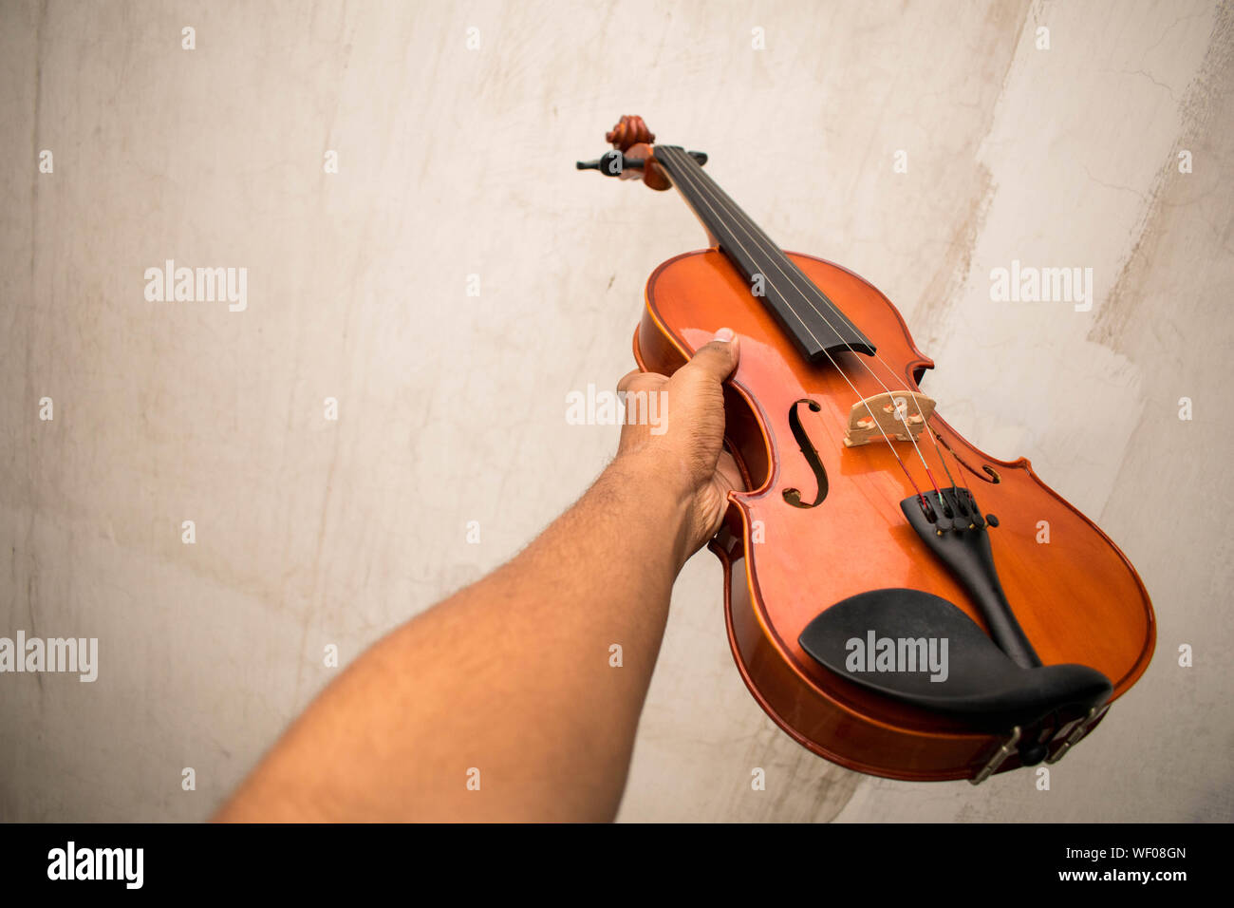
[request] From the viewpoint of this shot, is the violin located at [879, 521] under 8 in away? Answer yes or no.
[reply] No
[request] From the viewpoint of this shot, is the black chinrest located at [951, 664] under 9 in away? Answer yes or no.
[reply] No
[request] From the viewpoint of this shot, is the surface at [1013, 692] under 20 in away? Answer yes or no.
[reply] Yes
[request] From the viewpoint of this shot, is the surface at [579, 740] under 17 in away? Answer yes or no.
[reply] Yes
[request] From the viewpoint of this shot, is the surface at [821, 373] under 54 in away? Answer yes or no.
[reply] Yes
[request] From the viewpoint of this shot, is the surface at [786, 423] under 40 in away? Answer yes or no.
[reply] Yes
